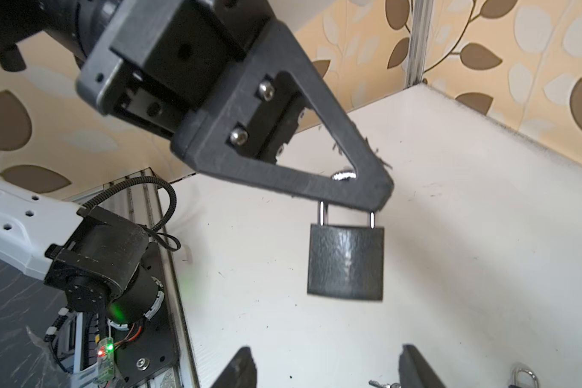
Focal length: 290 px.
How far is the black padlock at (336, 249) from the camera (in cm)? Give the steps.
Real size ≈ 3.0 cm
Edges: (309, 248), (383, 253)
Apparent size = √((383 - 309)² + (253 - 248)²) = 74 px
Depth = focal length · real size / apparent size = 290 · 3.0 / 74 = 11.8 cm
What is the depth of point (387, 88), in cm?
84.2
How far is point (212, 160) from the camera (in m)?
0.114
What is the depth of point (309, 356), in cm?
34.8
